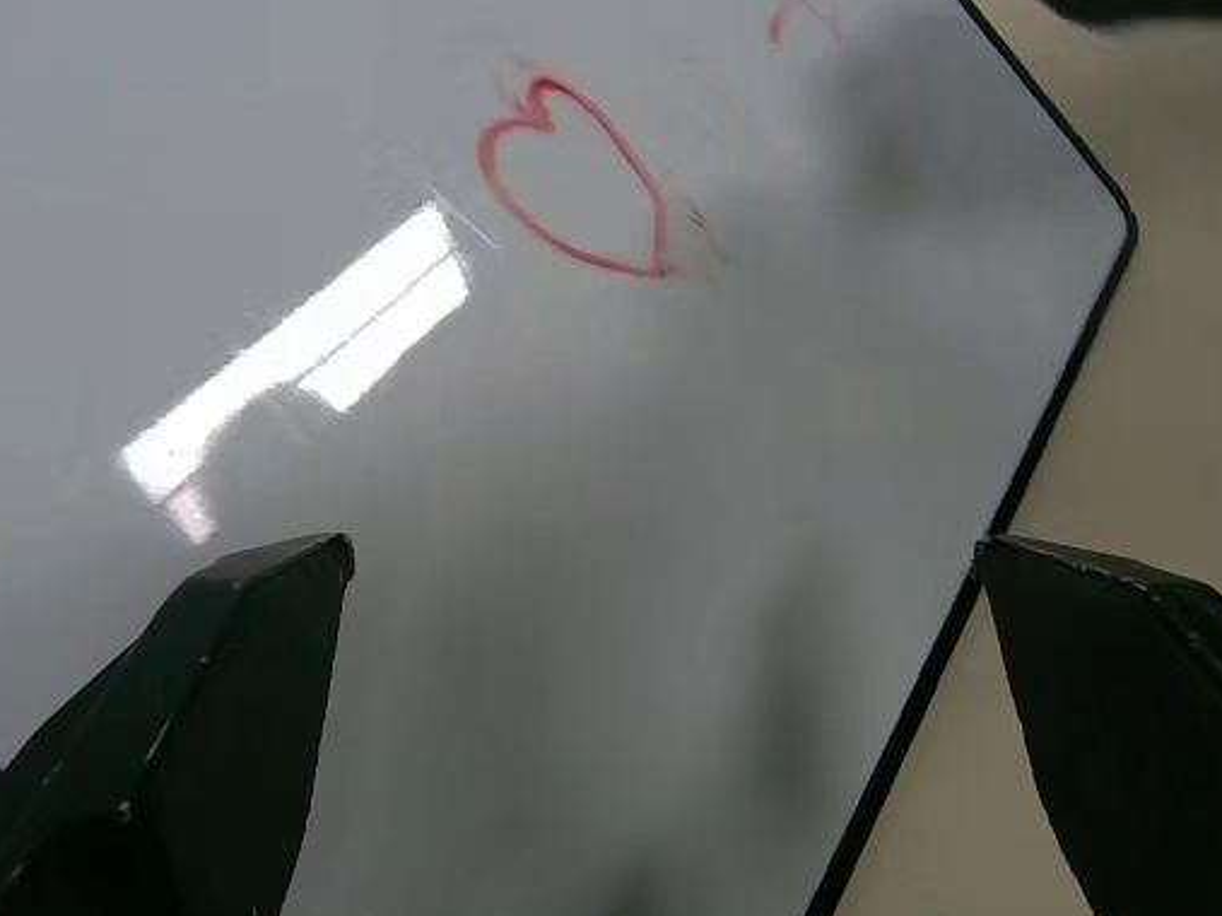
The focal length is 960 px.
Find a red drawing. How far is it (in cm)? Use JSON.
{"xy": [533, 119], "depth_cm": 18.0}
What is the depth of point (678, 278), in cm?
18.8
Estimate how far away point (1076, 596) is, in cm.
8.4
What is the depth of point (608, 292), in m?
0.177
